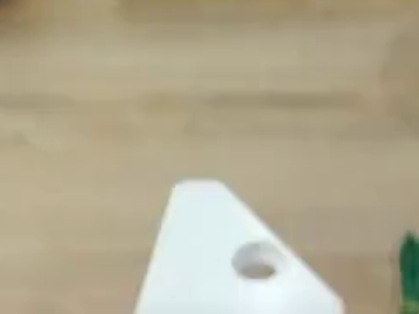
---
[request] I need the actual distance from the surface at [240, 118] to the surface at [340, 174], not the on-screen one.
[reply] 0.095 meters
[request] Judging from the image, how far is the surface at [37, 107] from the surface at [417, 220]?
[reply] 0.324 meters
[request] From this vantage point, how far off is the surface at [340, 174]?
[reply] 0.481 meters
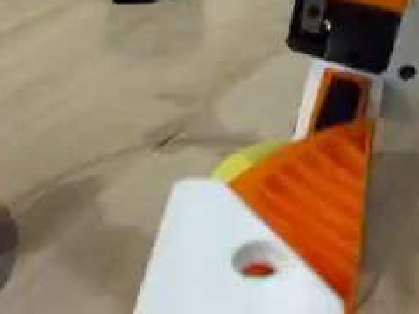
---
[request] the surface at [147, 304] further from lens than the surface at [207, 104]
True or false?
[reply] false
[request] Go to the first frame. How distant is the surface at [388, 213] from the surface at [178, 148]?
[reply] 0.173 meters
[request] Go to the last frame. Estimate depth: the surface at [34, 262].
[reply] 0.392 meters
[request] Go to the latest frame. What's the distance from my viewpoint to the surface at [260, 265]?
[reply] 0.142 meters
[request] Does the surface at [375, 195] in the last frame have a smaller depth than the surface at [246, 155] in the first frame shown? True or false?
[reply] true
